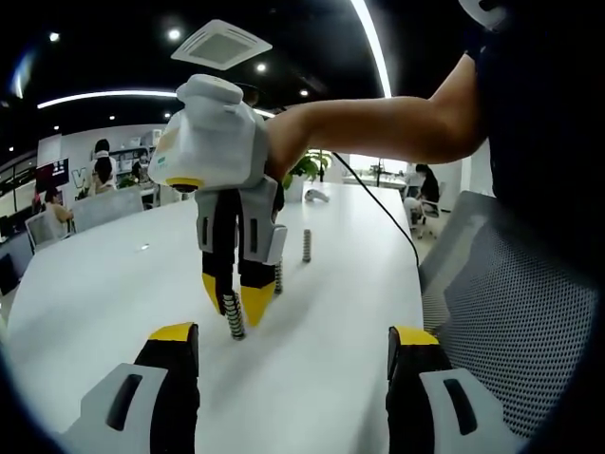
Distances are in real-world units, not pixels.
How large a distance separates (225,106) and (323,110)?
114mm

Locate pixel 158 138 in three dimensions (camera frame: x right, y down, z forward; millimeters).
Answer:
(-3473, -2199, 3584)

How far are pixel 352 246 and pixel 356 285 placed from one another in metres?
0.152

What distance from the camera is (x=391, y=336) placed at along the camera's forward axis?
0.331 feet

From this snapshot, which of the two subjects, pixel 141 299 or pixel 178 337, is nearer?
pixel 178 337

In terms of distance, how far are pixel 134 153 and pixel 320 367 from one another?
5281 mm

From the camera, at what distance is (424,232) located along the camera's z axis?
9.480 ft

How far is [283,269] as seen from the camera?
32.8 centimetres

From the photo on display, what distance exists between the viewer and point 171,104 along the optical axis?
11.492 ft

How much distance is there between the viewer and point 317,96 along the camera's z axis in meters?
4.129

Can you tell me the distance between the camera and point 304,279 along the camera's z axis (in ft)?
0.975

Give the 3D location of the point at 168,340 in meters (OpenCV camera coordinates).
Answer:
(-0.065, 0.055, 0.070)

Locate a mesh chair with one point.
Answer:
(511,313)

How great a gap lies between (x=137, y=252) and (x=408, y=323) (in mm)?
551

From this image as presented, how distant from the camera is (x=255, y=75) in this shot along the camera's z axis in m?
3.179

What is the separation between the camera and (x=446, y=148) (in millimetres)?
193

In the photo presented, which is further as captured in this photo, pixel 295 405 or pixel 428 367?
pixel 295 405

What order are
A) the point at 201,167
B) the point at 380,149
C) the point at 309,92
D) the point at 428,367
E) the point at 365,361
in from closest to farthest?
the point at 428,367
the point at 201,167
the point at 365,361
the point at 380,149
the point at 309,92
